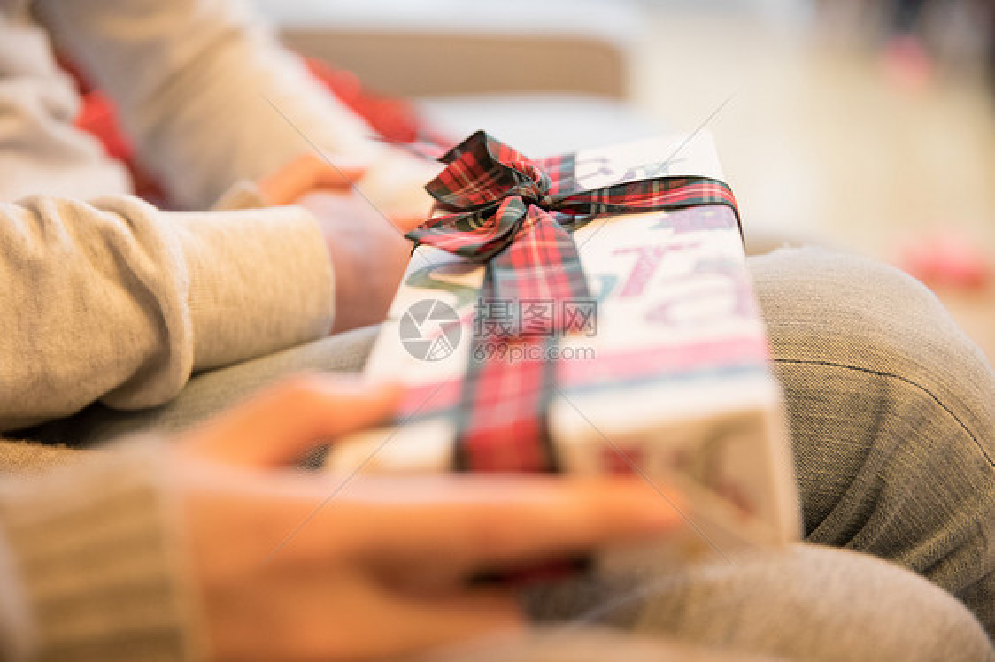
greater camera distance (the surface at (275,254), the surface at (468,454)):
The surface at (275,254).
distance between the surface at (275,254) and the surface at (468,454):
9 in.
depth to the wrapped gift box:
19 in.
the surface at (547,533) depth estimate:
18 in.
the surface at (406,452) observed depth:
19 in.
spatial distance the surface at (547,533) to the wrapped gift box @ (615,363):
3 in.
